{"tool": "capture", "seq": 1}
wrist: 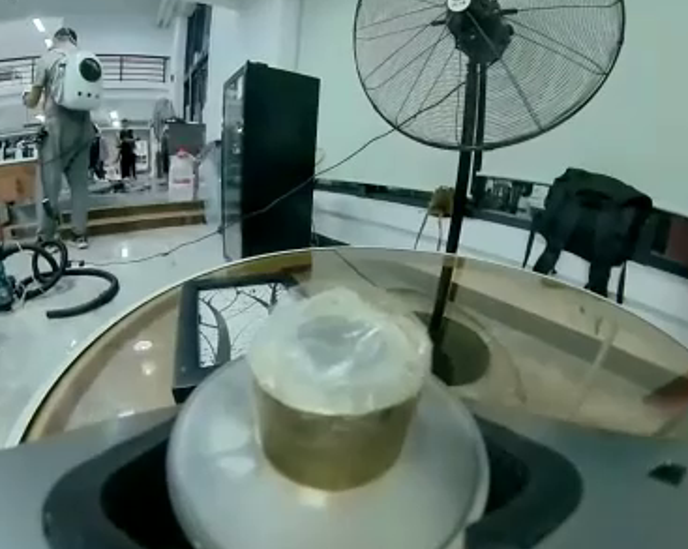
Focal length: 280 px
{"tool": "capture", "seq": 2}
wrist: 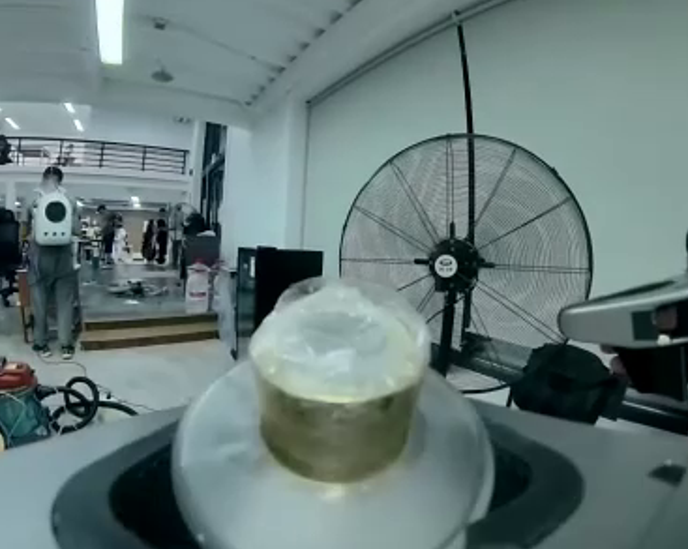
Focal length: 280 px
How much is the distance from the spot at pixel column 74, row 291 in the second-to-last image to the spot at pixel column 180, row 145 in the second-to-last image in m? 2.66 metres
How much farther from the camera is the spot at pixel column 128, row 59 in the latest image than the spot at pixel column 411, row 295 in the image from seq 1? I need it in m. 1.48 metres
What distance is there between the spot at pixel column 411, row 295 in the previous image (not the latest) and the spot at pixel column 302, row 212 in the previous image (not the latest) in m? 1.16 metres
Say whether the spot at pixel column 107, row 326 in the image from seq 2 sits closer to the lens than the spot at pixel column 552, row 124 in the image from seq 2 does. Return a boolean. False
